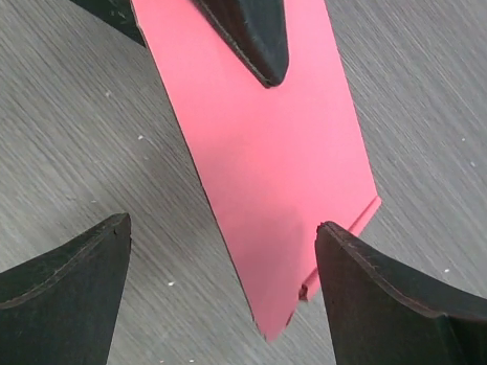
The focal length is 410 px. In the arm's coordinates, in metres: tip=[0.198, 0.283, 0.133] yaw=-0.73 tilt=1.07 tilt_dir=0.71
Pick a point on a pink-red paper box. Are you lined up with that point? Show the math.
Pink-red paper box: pixel (269, 159)
Where the gripper would land, going straight down: (221, 227)
Gap right in the image ≈ 0.018 m
Gap up in the image ≈ 0.025 m
Image right, in the arm's axes = (cos(yaw), sin(yaw)) = (cos(-0.73), sin(-0.73)) = (0.745, -0.667)
Image up, in the arm's axes = (-sin(yaw), cos(yaw)) = (0.667, 0.745)
Move = gap right * image right + gap up * image up = 0.018 * (0.745, -0.667) + 0.025 * (0.667, 0.745) = (0.030, 0.007) m
New position = tip + move = (0.198, 0.283) + (0.030, 0.007) = (0.228, 0.290) m
Length of the move = sqrt(0.030^2 + 0.007^2) = 0.031 m
Lined up (within 0.02 m)? 0.031 >= 0.02, so no
